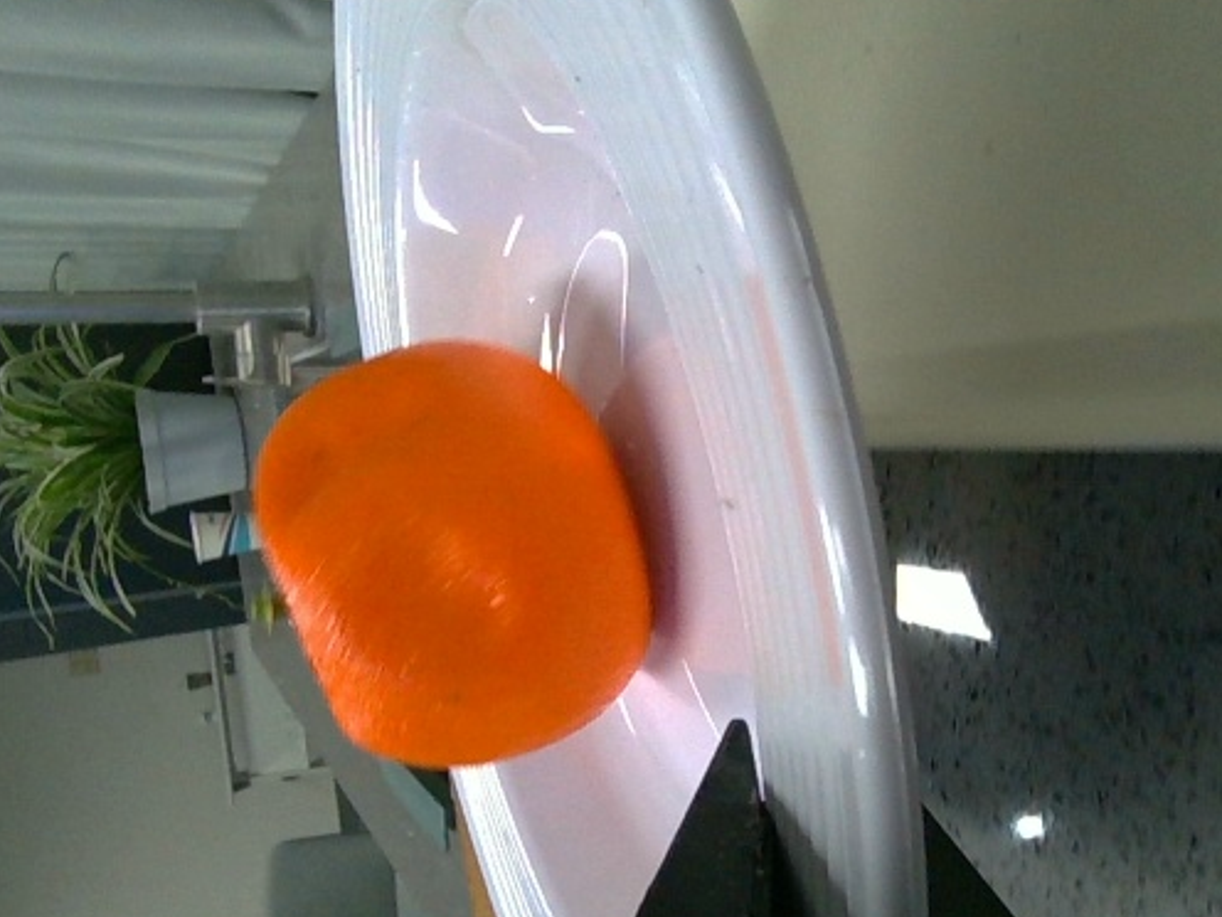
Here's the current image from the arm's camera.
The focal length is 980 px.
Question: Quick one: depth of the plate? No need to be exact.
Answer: About 15 cm

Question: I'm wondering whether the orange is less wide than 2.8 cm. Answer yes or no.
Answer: No

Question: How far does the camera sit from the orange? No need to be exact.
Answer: About 14 cm

